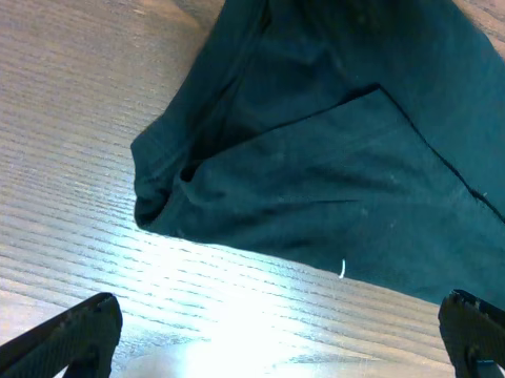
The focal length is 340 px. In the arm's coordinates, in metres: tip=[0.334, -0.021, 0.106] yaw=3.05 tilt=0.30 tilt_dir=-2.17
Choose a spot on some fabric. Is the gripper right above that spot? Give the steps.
Fabric: at (355, 142)
Going straight down, the gripper lands at: (251, 208)
Error right in the image ≈ 0.063 m
Error up in the image ≈ 0.040 m
Image right, in the arm's axes = (cos(yaw), sin(yaw)) = (cos(3.05), sin(3.05)) = (-0.996, 0.091)
Image up, in the arm's axes = (-sin(yaw), cos(yaw)) = (-0.091, -0.996)
Move = error right * image right + error up * image up = 0.063 * (-0.996, 0.091) + 0.040 * (-0.091, -0.996) = (-0.066, -0.034) m
Target = tip + move = (0.334, -0.021) + (-0.066, -0.034) = (0.268, -0.055) m
Length of the move = sqrt((-0.066)^2 + (-0.034)^2) = 0.074 m
Lined up (within 0.02 m)? 0.074 >= 0.02, so no
